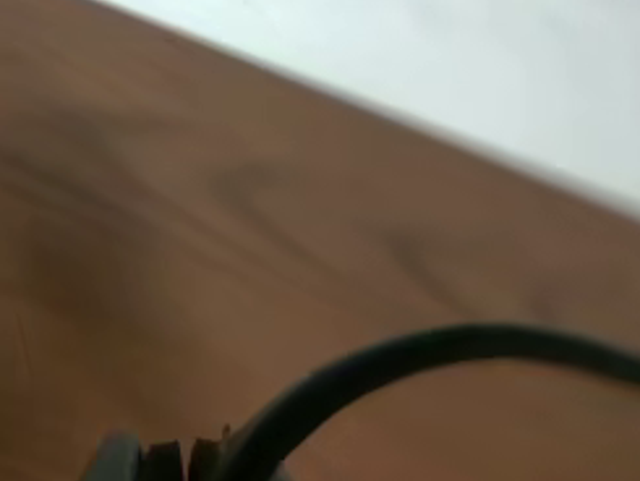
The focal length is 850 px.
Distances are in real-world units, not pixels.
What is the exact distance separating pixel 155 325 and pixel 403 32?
0.763 ft

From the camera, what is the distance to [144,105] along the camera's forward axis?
480 mm

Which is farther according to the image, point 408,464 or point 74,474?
point 408,464

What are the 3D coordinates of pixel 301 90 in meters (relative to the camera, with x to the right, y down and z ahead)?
(-0.013, -0.097, 0.545)

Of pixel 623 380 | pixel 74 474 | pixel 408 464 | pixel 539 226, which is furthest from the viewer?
pixel 539 226

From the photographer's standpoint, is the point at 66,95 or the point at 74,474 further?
the point at 66,95

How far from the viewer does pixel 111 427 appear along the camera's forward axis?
1.247 feet

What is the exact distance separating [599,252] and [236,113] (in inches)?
10.22

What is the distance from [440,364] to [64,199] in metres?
0.224

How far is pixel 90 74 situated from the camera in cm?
47.4

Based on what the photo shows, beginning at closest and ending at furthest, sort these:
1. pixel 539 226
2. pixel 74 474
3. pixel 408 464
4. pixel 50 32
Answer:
pixel 74 474 < pixel 408 464 < pixel 50 32 < pixel 539 226

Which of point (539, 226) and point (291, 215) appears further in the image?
point (539, 226)

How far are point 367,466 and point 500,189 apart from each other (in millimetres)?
228

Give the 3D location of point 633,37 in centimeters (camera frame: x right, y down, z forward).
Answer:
(17.5, -11.6, 50.8)

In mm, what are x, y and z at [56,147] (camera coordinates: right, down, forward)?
(-142, -49, 438)

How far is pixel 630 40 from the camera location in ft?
1.672

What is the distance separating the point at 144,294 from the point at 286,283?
0.081 meters

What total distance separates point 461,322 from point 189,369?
0.563 feet

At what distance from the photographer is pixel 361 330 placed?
47.2cm

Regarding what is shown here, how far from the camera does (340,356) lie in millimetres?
458

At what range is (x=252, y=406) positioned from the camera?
1.375ft

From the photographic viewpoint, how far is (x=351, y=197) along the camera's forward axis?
51.8 cm

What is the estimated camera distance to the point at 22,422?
36.2cm
